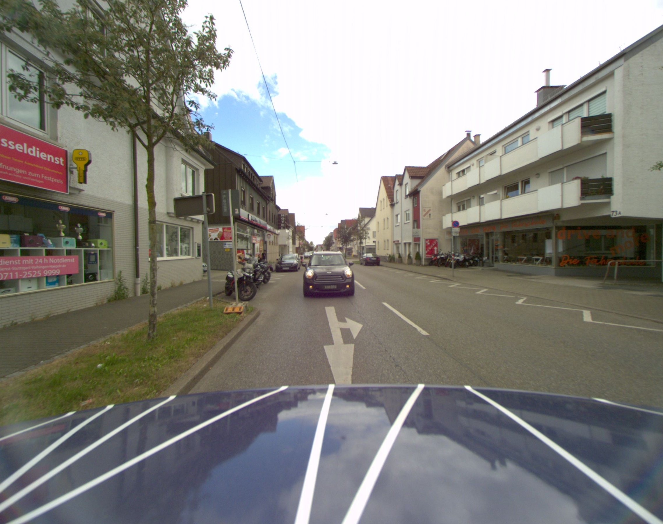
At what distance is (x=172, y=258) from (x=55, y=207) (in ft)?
18.2

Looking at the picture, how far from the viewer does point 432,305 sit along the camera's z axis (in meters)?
8.01

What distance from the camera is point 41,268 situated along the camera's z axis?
587 centimetres

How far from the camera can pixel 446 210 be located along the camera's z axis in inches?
978

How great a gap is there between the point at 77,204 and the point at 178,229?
5.05 metres

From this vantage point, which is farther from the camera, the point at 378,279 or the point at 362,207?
the point at 362,207

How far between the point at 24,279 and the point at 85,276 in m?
1.78

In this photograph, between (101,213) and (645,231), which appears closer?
(101,213)

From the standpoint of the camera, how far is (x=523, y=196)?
14.5 meters

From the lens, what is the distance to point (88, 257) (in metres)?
7.25

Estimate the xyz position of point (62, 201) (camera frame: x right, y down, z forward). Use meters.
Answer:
(-6.43, -1.46, 6.29)

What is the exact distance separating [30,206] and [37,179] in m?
0.62

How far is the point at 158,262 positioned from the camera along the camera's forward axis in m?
10.3

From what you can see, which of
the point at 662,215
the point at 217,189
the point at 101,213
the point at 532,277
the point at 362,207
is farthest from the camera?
the point at 362,207

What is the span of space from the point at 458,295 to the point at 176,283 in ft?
37.3

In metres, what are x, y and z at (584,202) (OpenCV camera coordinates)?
(10.94, -2.59, 11.34)

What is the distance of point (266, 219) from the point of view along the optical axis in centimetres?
3114

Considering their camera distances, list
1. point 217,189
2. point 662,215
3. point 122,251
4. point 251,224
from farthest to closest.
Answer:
1. point 251,224
2. point 217,189
3. point 662,215
4. point 122,251

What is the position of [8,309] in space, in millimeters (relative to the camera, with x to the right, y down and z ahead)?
(-6315, 926, 5228)

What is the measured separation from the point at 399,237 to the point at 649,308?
2516 cm

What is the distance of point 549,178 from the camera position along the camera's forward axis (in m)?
14.2

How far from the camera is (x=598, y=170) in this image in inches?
463

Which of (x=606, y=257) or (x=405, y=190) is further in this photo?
(x=405, y=190)
